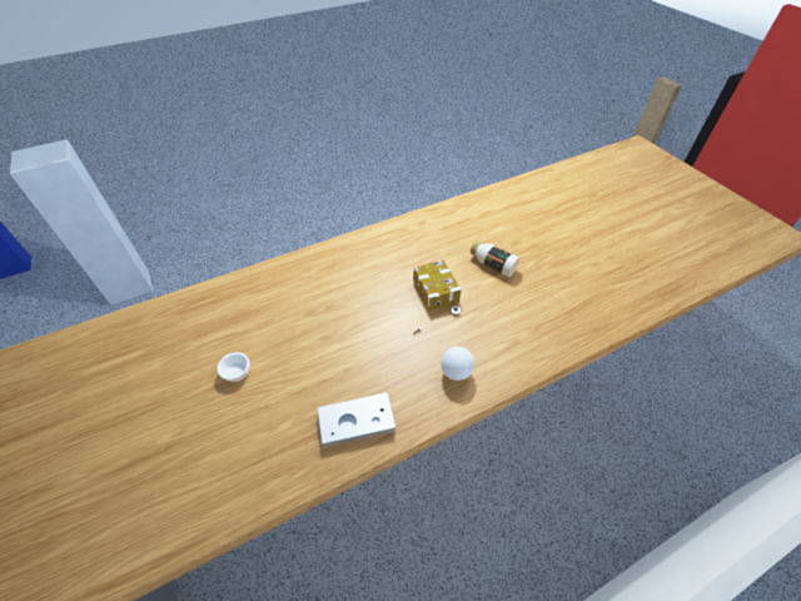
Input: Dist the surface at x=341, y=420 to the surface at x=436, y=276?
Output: roughly 33.5 cm
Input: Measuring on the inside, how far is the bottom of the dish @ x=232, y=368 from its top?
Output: roughly 1.9 cm
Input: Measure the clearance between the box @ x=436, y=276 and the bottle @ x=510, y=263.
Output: roughly 7.2 cm
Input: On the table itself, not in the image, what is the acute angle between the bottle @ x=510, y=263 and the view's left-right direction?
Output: roughly 38 degrees
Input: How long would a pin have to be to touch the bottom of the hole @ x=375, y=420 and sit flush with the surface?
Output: roughly 0.7 cm
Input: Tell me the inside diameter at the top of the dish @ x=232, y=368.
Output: roughly 4.7 cm
